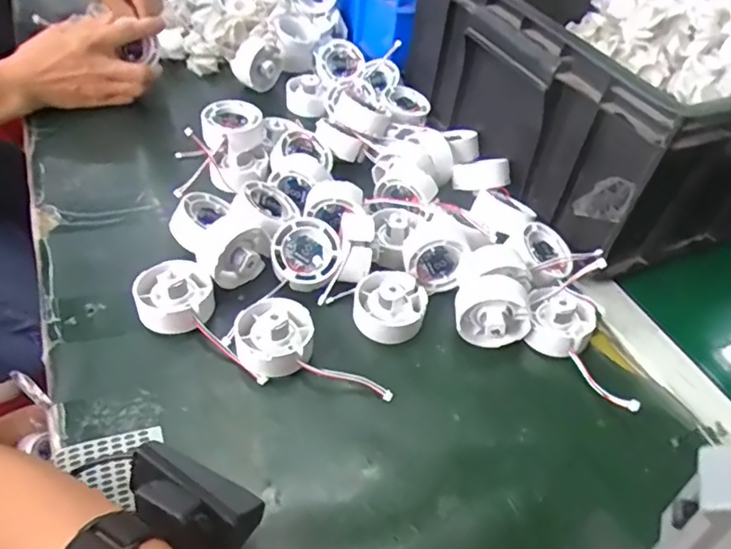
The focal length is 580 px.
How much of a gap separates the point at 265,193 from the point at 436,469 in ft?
0.880

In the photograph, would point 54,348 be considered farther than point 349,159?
No

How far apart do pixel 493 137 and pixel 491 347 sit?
256 millimetres

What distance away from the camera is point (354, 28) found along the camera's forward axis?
2.429ft

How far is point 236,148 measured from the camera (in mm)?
543

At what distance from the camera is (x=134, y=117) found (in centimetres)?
64.5

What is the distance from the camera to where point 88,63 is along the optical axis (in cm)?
59.5

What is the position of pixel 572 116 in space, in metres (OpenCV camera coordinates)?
(0.175, -0.134, 0.493)

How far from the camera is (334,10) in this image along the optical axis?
0.742 m

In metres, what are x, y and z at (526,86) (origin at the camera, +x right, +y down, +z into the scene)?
(0.154, -0.181, 0.560)

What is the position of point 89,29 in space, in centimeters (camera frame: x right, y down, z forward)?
(-27.6, -24.5, 58.5)

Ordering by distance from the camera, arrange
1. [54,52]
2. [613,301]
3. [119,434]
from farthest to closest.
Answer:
[54,52] > [613,301] > [119,434]

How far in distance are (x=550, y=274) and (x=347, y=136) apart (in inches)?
9.29

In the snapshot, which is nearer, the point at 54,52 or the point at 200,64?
the point at 54,52

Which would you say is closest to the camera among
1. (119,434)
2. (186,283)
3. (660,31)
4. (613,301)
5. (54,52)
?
(119,434)

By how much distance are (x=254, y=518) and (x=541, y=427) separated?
0.691 ft

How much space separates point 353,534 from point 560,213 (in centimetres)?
32.6

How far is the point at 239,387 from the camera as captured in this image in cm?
39.9

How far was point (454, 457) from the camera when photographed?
0.378 metres

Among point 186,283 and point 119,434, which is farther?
point 186,283

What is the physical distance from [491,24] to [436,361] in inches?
11.99

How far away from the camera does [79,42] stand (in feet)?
1.955

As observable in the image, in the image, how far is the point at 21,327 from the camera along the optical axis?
0.794m
